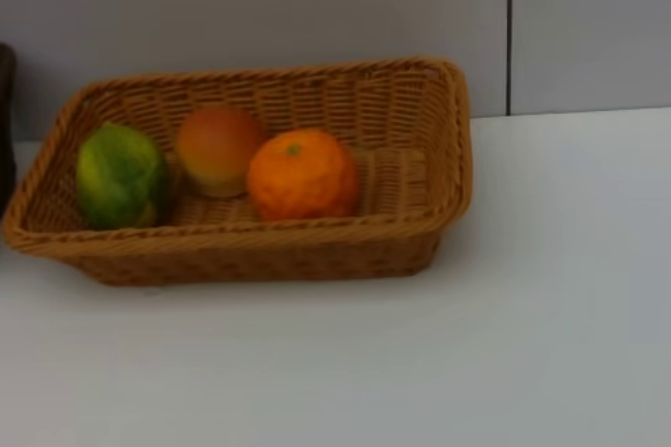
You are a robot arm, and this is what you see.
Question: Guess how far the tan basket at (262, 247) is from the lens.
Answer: 49.9 cm.

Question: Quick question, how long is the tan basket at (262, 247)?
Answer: 29.8 cm.

